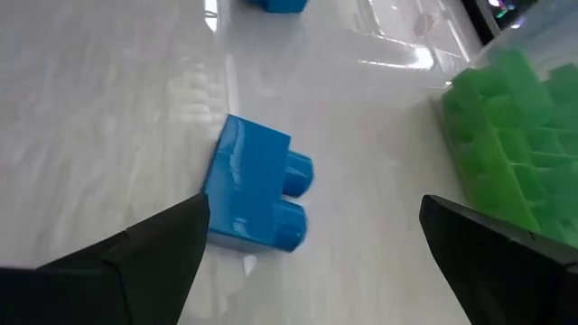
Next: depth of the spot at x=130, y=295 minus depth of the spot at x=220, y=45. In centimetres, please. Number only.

-15.8

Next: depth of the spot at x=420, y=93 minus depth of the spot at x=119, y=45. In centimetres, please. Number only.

10.6

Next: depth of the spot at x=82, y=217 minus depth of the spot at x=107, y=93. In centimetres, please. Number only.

-2.9

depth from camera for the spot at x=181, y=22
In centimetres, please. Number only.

21.5

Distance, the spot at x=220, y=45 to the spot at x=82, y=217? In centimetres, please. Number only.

14.7

